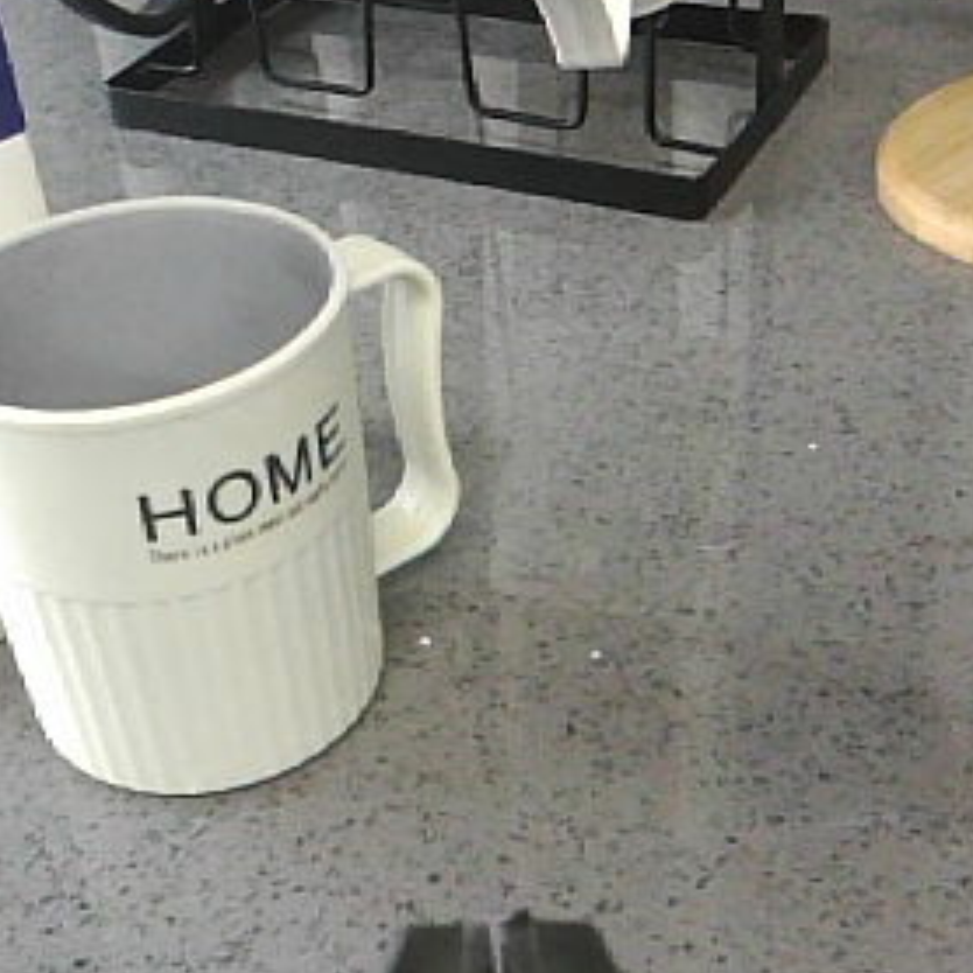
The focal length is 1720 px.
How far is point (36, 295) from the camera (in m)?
0.359
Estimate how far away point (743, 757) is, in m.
0.355
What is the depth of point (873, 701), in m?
0.365
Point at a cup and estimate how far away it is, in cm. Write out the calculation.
Pixel: (138, 369)
Opposite edges: (127, 206), (328, 744)
Apparent size = √((328 - 127)² + (744 - 206)²) = 574 px
Real size ≈ 12.0 cm
Depth = focal length · real size / apparent size = 1720 · 12.0 / 574 = 36.0 cm
